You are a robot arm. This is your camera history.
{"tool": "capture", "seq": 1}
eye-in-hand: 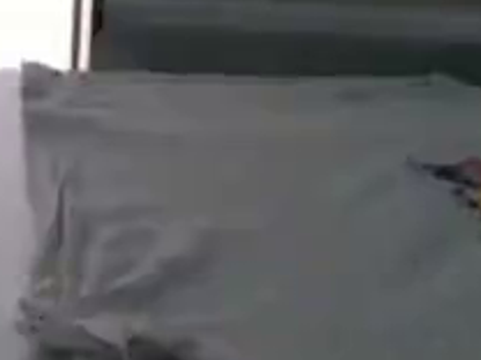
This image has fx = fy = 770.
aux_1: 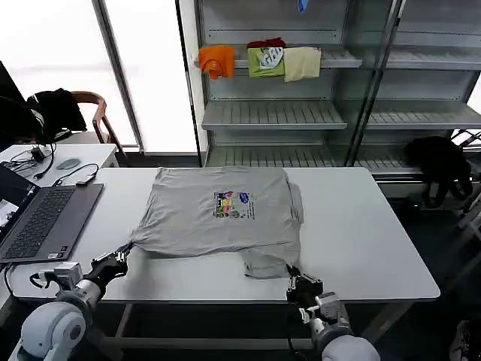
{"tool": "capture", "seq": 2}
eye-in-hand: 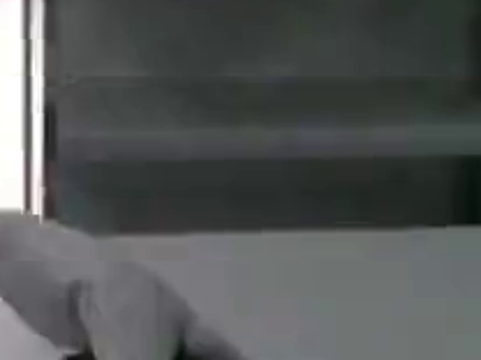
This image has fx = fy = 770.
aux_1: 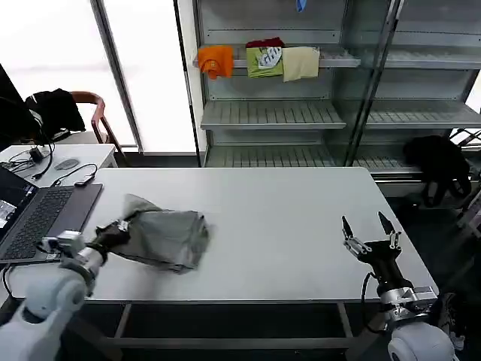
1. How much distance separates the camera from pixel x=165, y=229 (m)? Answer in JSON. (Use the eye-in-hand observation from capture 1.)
{"value_m": 0.419}
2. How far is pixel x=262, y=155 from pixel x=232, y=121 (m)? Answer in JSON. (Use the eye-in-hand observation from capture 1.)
{"value_m": 0.061}
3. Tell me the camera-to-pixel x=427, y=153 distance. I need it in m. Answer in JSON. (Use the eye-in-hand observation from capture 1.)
{"value_m": 0.575}
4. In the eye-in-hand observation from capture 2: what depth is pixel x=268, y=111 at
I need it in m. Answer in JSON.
{"value_m": 1.327}
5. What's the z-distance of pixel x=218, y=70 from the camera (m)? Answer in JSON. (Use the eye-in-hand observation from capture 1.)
{"value_m": 1.598}
